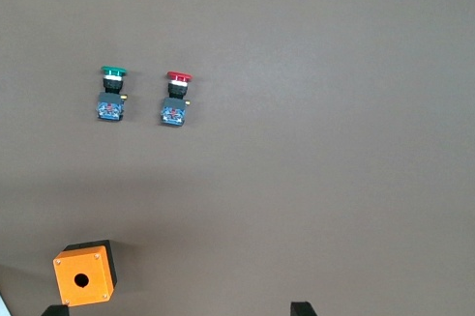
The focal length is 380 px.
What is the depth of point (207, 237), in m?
0.625
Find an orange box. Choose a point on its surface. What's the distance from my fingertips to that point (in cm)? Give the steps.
Where the fingertips would meet: at (180, 309), depth ≈ 16.4 cm
Orange box: at (85, 273), depth ≈ 56.5 cm
Forward = object depth − fingertip depth = 56.5 − 16.4 = 40.1 cm
Right of the fingertips ≈ -17.0 cm
Down from the fingertips ≈ 9.2 cm
Straight-line distance = √(forward² + right² + down²) = √(40.1² + (-17.0)² + 9.2²) = 44.5 cm
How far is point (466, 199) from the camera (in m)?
0.625
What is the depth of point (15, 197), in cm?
60.7
